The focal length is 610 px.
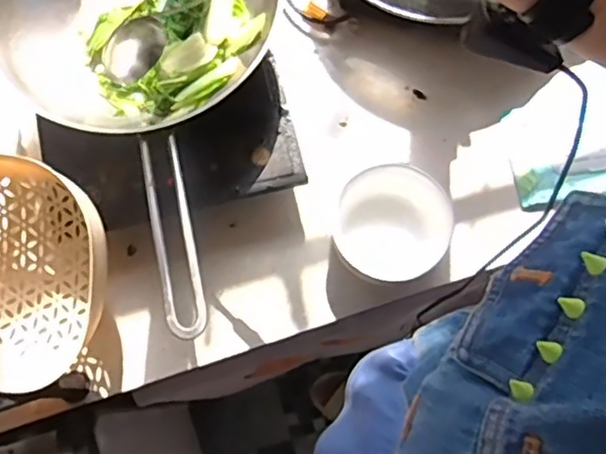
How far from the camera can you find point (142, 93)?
65.9 centimetres

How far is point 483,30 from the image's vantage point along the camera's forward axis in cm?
44.2

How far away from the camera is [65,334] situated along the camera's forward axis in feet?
2.031

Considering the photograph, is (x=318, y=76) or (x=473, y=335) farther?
(x=318, y=76)

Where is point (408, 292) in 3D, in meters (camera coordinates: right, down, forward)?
(0.117, 0.073, 0.685)

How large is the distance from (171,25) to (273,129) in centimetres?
15.3

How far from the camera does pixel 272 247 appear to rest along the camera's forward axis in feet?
2.283

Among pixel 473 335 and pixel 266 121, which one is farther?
pixel 266 121

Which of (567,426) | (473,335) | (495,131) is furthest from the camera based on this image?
(495,131)

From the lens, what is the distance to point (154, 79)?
2.120 ft

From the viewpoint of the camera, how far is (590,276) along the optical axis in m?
0.264

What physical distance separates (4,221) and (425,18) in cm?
50.0

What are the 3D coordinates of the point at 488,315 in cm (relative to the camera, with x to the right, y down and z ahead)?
(8.7, 4.1, 28.8)

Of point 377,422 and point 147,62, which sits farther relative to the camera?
point 147,62

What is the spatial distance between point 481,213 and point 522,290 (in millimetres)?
444

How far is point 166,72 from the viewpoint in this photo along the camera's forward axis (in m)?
0.644

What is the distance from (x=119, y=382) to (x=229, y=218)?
0.218m

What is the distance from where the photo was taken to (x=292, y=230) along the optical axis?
70.0cm

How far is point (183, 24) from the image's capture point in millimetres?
656

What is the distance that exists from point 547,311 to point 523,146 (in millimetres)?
511

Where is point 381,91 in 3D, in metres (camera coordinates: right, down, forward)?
(0.095, -0.165, 0.749)

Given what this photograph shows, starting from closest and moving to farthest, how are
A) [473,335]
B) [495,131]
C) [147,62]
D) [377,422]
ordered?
[473,335], [377,422], [147,62], [495,131]

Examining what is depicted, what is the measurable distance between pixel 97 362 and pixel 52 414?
0.229 feet
